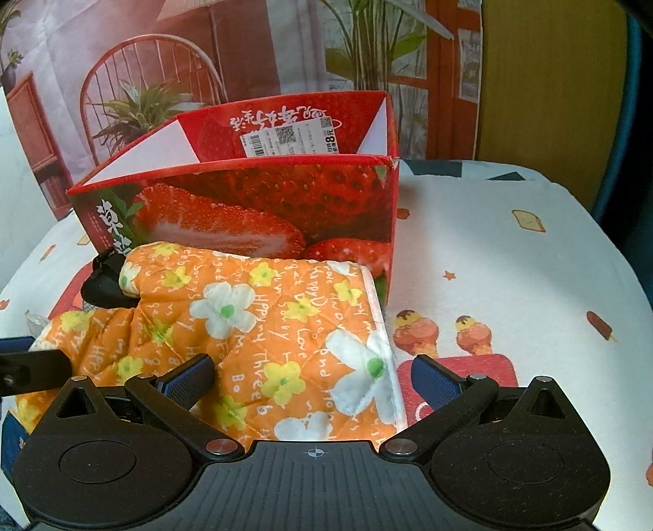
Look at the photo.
Can you tell if the point at (84, 266) is more than 71 cm away from the camera?
nope

what depth is the point at (407, 260) at
28.1 cm

Can you tell me which is farther away, the point at (101, 463) or the point at (101, 404)?
the point at (101, 404)

Depth reading at the point at (345, 311)?
16.8 cm

Is the point at (125, 172) less than 50 cm out from the lens?
yep

i need the depth for the point at (156, 416)
6.3 cm

